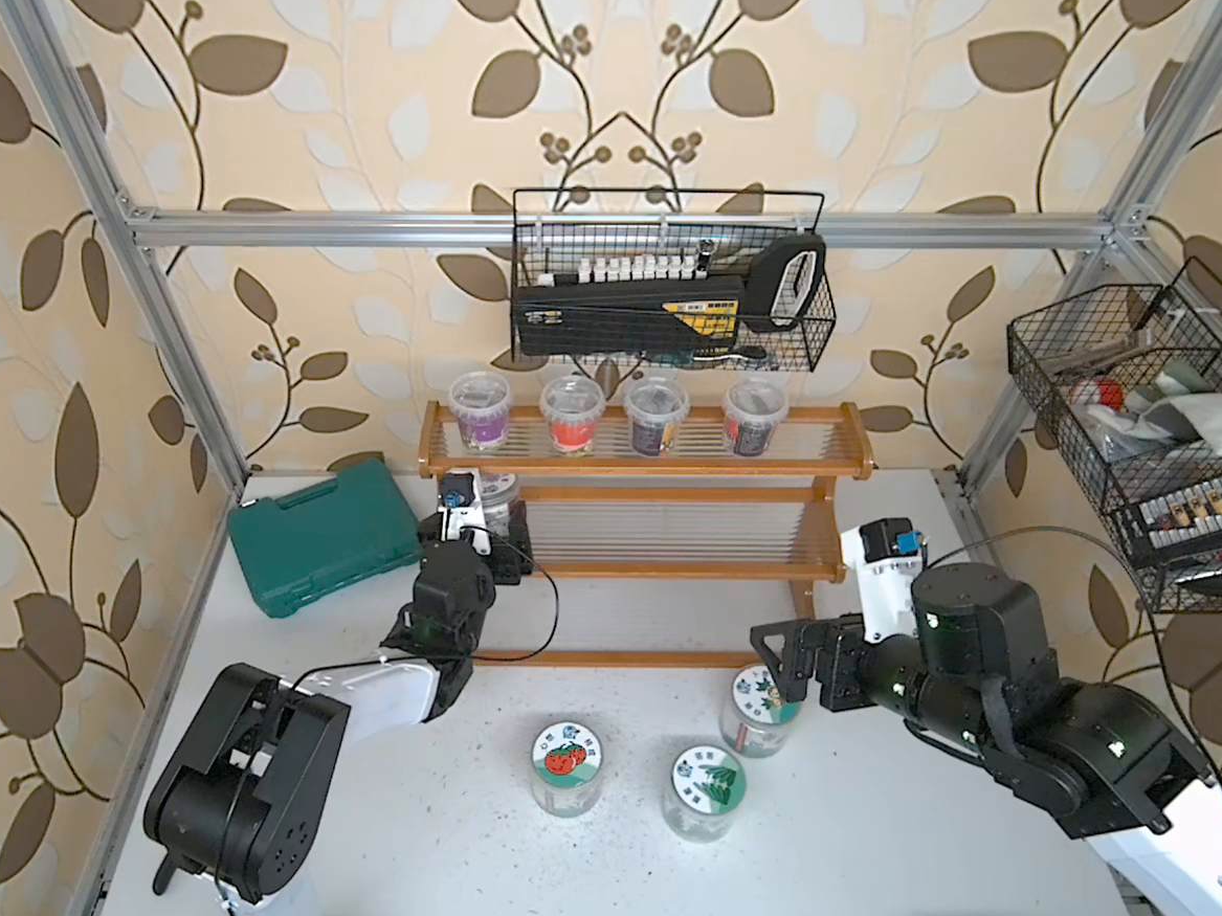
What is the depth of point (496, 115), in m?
0.850
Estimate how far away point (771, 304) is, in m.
0.901
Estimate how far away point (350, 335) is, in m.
1.069
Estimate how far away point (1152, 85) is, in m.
0.826
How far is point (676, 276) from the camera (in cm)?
85.3
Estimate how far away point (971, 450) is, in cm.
121.7
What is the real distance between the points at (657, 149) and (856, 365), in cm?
42.9
